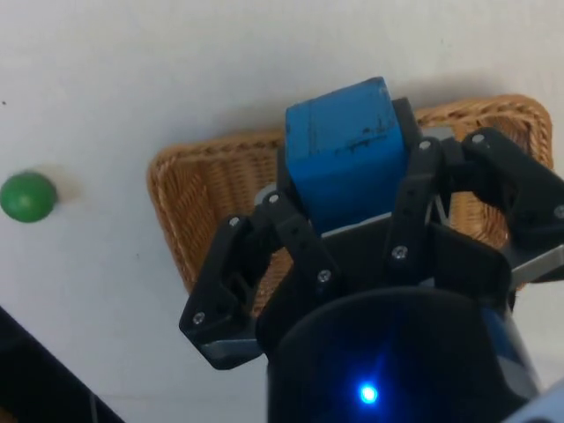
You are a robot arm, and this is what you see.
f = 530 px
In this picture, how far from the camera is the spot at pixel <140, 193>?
about 48.8 centimetres
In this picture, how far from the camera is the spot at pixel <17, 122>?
about 44.5 centimetres
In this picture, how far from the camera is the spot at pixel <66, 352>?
about 63.7 centimetres
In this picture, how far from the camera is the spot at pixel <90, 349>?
about 63.3 centimetres
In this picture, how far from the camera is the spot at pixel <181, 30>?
about 39.4 centimetres
